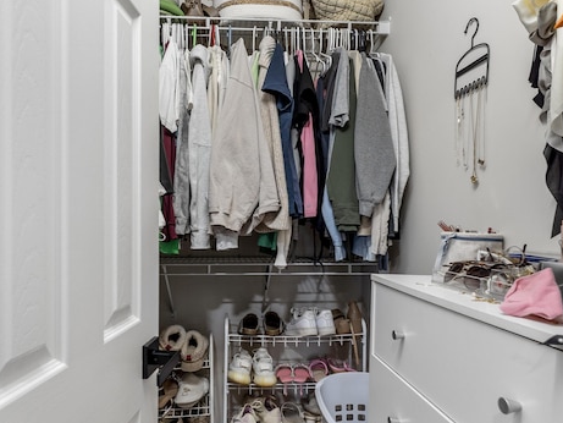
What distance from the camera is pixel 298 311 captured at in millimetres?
1866

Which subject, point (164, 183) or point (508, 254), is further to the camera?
point (164, 183)

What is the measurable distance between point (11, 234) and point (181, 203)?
3.75 ft

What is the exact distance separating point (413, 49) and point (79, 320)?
61.2 inches

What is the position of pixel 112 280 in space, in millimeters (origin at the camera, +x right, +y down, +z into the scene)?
(-243, 100, 529)

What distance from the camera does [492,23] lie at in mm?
1130

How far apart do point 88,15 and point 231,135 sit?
98 centimetres

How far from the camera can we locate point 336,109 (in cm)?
148

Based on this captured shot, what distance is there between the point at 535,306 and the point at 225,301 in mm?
1558

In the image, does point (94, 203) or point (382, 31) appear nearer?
point (94, 203)

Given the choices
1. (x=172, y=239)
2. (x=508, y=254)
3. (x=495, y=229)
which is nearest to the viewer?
(x=508, y=254)

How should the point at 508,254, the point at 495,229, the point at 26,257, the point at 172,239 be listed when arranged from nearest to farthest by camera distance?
1. the point at 26,257
2. the point at 508,254
3. the point at 495,229
4. the point at 172,239

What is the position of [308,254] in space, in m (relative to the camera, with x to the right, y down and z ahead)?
(0.13, 0.23, 2.01)

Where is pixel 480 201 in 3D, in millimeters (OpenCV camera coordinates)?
(568, -29, 1174)

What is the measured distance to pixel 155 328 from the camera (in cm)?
72

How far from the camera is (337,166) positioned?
4.89 feet

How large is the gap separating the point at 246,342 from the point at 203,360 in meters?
0.26

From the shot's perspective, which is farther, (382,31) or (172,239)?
(382,31)

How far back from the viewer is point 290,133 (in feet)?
5.03

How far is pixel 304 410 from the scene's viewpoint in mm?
1806

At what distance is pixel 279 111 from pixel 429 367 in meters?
1.06

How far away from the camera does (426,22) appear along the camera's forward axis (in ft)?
4.81

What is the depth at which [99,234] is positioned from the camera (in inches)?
18.8
